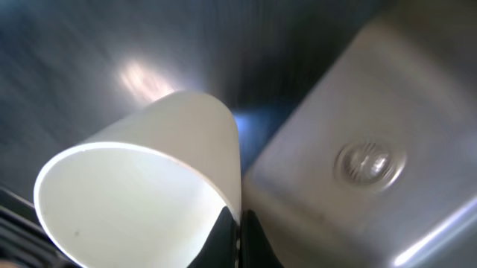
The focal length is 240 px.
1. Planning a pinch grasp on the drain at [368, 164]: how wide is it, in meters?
~0.064 m
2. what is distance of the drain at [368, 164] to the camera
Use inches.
~9.5 in
